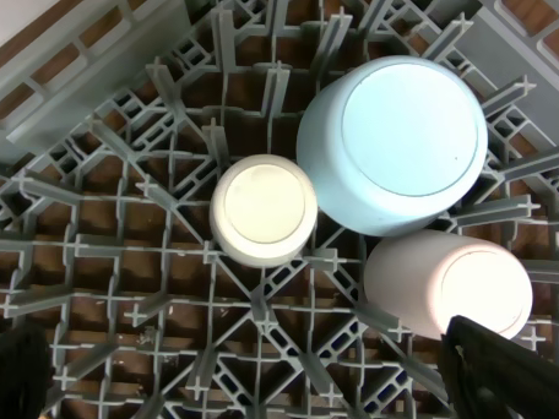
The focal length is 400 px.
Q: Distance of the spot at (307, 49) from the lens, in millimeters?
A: About 339 millimeters from the camera.
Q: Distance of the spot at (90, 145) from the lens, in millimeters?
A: About 315 millimeters from the camera.
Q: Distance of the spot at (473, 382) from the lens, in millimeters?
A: About 88 millimeters from the camera.
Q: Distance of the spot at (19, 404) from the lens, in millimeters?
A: About 79 millimeters from the camera.
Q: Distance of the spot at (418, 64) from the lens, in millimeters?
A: About 243 millimeters from the camera.
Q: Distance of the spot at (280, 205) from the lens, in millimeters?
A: About 221 millimeters from the camera.
